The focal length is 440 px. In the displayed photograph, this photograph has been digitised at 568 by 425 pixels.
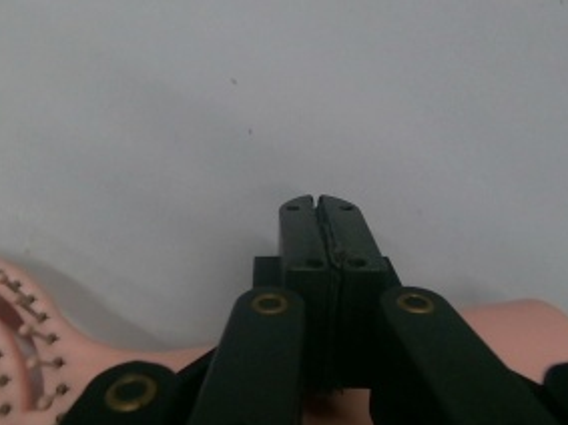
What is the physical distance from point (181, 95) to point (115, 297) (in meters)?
0.060

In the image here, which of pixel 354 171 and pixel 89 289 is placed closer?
pixel 89 289

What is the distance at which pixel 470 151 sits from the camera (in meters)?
0.142

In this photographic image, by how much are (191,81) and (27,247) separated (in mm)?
64

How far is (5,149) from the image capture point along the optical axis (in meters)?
0.111

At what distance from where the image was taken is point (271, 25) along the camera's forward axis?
0.470ft

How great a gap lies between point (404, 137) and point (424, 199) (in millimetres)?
21

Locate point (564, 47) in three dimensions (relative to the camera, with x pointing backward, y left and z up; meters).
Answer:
(-0.171, -0.111, 0.065)

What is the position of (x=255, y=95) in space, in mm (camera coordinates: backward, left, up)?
(-133, 9, 36)

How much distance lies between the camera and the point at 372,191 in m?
0.129

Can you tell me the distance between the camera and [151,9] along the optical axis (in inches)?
5.32

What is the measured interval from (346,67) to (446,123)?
0.125 feet

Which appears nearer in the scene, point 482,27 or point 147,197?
point 147,197

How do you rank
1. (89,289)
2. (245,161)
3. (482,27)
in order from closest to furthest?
(89,289)
(245,161)
(482,27)

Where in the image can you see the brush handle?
(524, 325)

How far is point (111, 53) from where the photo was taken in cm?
12.7

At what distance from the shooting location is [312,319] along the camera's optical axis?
0.077 m

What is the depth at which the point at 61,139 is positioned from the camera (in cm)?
11.5
